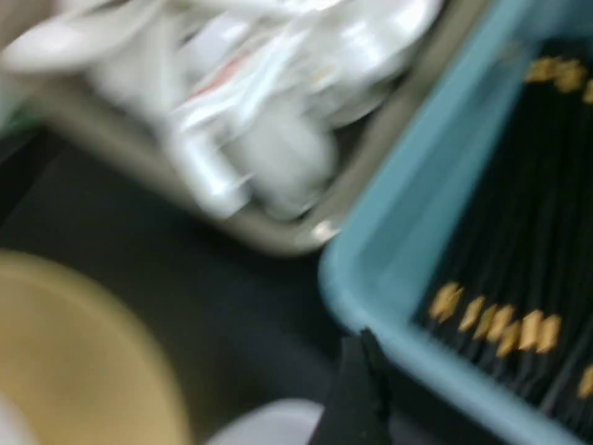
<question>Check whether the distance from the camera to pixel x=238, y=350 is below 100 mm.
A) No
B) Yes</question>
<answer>A</answer>
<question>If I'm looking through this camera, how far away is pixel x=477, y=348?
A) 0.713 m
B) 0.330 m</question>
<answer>B</answer>
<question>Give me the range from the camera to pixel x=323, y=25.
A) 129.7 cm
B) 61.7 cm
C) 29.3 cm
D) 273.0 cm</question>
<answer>C</answer>
